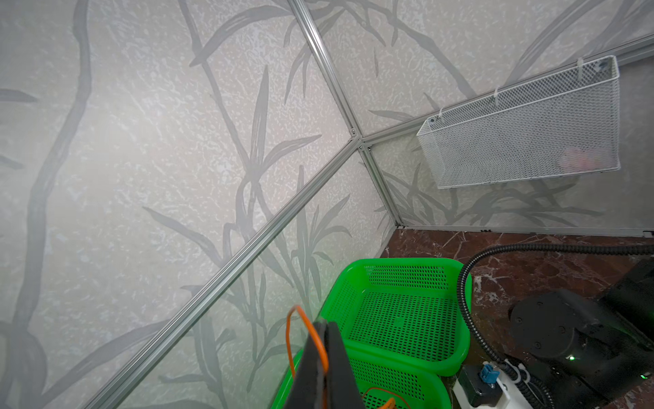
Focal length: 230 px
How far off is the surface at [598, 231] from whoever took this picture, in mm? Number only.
557
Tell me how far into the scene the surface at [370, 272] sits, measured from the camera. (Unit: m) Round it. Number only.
0.76
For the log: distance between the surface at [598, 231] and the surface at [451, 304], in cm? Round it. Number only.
39
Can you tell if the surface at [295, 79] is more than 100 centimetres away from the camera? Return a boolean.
False
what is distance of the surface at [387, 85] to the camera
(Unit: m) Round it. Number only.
0.71
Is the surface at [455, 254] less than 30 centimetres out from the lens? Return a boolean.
False
